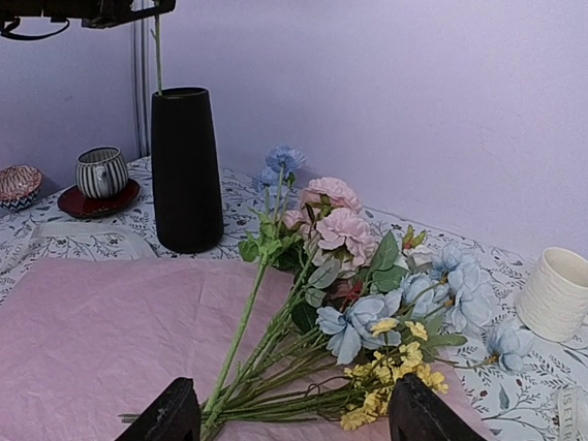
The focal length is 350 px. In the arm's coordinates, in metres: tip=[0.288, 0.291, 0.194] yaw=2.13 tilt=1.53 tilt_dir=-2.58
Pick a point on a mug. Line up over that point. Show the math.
Mug: pixel (555, 298)
Spot straight below the gripper: below the picture
Offset right in the picture ≈ 0.312 m
Offset up in the picture ≈ 0.179 m
Picture right, in the arm's axes = (cos(yaw), sin(yaw)) = (cos(2.13), sin(2.13)) = (-0.531, 0.848)
Picture up, in the arm's axes = (-sin(yaw), cos(yaw)) = (-0.848, -0.531)
Move = offset right × picture right + offset up × picture up = 0.312 × (-0.531, 0.848) + 0.179 × (-0.848, -0.531) = (-0.317, 0.170) m
Goal = tip + move = (0.288, 0.291) + (-0.317, 0.170) = (-0.029, 0.461) m
Distance to move = √((-0.317)² + 0.170²) = 0.360 m
Lined up already (within 0.02 m)? 0.360 ≥ 0.02, so no
